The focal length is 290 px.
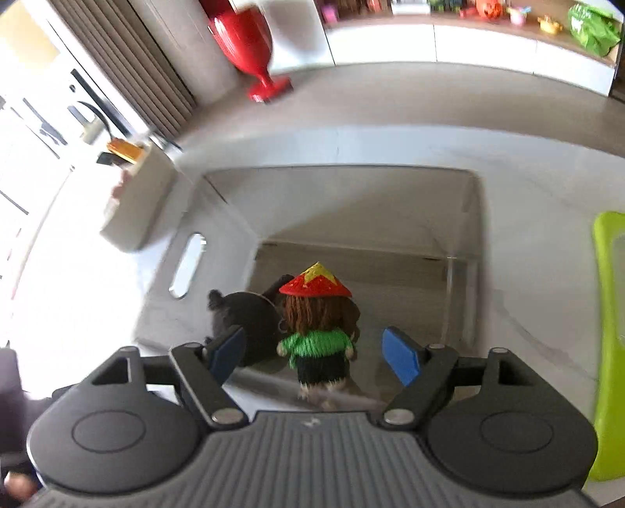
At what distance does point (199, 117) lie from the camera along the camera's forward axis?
170.4 cm

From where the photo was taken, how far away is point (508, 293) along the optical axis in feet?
1.06

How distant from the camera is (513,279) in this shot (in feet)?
1.07

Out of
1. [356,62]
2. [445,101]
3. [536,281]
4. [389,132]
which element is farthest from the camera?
[356,62]

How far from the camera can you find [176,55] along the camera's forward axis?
132.6 centimetres

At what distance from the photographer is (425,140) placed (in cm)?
47.1

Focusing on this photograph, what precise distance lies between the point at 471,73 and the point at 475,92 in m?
0.24

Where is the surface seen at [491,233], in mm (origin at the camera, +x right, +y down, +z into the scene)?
(255, -50, 364)

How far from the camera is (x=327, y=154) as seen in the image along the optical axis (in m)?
0.52

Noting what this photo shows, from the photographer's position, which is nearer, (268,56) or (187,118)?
(268,56)

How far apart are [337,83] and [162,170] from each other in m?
1.26

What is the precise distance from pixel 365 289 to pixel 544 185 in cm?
36.9

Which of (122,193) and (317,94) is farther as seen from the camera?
(317,94)

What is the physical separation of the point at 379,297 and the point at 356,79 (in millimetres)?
1551

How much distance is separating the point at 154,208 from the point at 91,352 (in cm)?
38.3

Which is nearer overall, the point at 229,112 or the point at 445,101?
the point at 445,101

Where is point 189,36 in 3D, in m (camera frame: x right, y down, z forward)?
(-0.793, -1.439, 1.245)

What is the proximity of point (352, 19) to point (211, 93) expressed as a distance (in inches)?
42.37

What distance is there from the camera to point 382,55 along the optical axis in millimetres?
1417

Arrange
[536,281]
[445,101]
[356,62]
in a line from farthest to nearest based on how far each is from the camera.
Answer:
[356,62], [445,101], [536,281]

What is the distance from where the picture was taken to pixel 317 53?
4.866 feet

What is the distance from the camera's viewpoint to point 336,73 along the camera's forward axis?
149.9cm

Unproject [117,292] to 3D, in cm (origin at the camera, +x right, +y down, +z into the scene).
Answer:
(-45.4, 5.8, 54.9)
